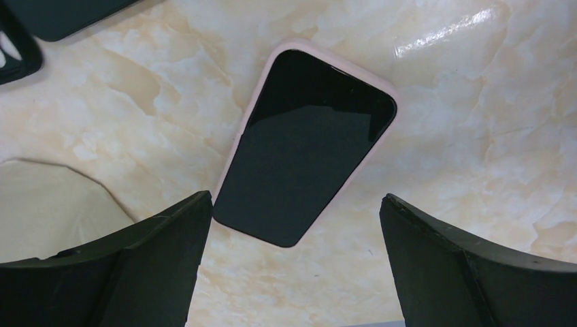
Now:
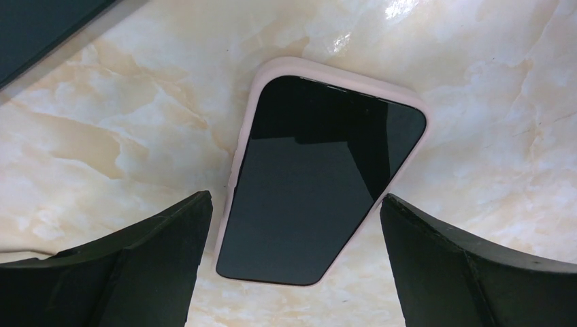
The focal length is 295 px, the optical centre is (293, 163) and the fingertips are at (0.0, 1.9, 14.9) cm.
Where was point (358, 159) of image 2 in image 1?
[341, 132]
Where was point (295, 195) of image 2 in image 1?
[287, 157]
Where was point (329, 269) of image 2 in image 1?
[306, 235]
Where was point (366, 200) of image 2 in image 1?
[343, 171]
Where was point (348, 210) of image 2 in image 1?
[328, 178]
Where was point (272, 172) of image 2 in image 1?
[271, 132]
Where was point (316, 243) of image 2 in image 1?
[297, 204]
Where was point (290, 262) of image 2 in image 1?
[273, 219]
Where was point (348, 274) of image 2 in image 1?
[322, 247]
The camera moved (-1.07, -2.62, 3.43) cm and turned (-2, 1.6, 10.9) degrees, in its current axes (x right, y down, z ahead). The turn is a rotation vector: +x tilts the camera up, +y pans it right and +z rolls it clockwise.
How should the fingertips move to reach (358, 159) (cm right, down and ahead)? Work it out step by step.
Same point in image 1: (341, 132)
Lens distortion: small
Without the rotation = (341, 132) rotated by (2, -1.6, -10.9) degrees = (325, 114)
Shift in y = 114 - 159 = -45 px
Pixels from centre = 114 - 163 = -49 px
Depth = (focal length · move down - pixels from centre · move ahead) / shift = (295 · (-2.62) - (-49) · 3.43) / (-45) = (-772.9 - (-168.07)) / (-45) = -604.83 / (-45) = 13.4 cm
Right of the camera = (x - centre x) · depth / focal length = (358 - 293) · 13.4 / 295 = 3.0 cm
Down from the camera = (y - centre y) · depth / focal length = (159 - 163) · 13.4 / 295 = -0.2 cm
Offset = (right, down, depth) - fingertips = (3.0, -0.2, 13.4) - (0.0, 1.9, 14.9) = (3.0, -2.1, -1.5) cm
Between the fingers? no
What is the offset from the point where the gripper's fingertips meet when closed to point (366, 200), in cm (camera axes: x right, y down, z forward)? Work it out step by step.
Same point in image 1: (343, 171)
Lens distortion: small
Without the rotation = (343, 171) rotated by (2, -1.6, -10.9) degrees = (334, 152)
Shift in y = 152 - 200 = -48 px
Pixels from centre = 152 - 163 = -11 px
Depth = (focal length · move down - pixels from centre · move ahead) / shift = (295 · (-2.62) - (-11) · 3.43) / (-48) = (-772.9 - (-37.73)) / (-48) = -735.17 / (-48) = 15.3 cm
Right of the camera = (x - centre x) · depth / focal length = (366 - 293) · 15.3 / 295 = 3.8 cm
Down from the camera = (y - centre y) · depth / focal length = (200 - 163) · 15.3 / 295 = 1.9 cm
Offset = (right, down, depth) - fingertips = (3.8, 1.9, 15.3) - (0.0, 1.9, 14.9) = (3.8, 0.0, 0.4) cm
Between the fingers? maybe
